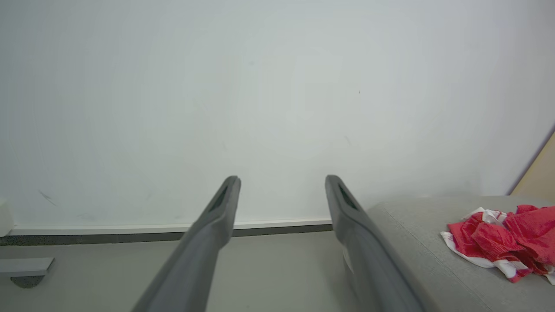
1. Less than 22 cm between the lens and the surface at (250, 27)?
Nope.
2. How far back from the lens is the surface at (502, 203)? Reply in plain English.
66.9 cm from the camera.
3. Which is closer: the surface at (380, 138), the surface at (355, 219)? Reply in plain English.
That's the surface at (355, 219).
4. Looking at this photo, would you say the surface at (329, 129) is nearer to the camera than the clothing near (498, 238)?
Nope.
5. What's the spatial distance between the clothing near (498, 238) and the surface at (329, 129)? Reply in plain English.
approx 48.1 cm
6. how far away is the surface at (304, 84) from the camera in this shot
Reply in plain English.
Depth: 60.2 cm.
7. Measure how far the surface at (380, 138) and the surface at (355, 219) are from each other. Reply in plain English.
The distance is about 78.9 cm.
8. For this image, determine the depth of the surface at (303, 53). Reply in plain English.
56.3 cm or so.
